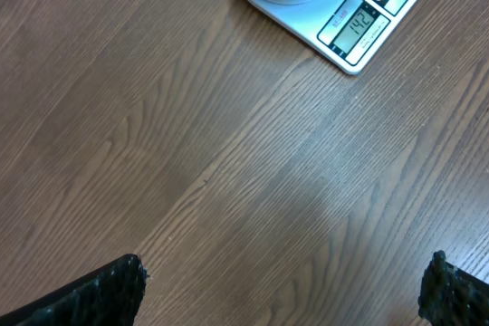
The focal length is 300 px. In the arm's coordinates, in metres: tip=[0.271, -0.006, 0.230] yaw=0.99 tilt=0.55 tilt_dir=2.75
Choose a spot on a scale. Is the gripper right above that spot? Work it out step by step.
Scale: at (345, 27)
Where the gripper would land: (309, 212)
Gap right in the image ≈ 0.041 m
Gap up in the image ≈ 0.207 m
Image right, in the arm's axes = (cos(yaw), sin(yaw)) = (cos(0.99), sin(0.99)) = (0.549, 0.836)
Image up, in the arm's axes = (-sin(yaw), cos(yaw)) = (-0.836, 0.549)
Move = gap right · image right + gap up · image up = 0.041 · (0.549, 0.836) + 0.207 · (-0.836, 0.549) = (-0.151, 0.148) m
Goal = tip + move = (0.271, -0.006) + (-0.151, 0.148) = (0.120, 0.142) m
Length of the move = √((-0.151)² + 0.148²) = 0.211 m
Lined up (within 0.02 m)? 0.211 ≥ 0.02, so no
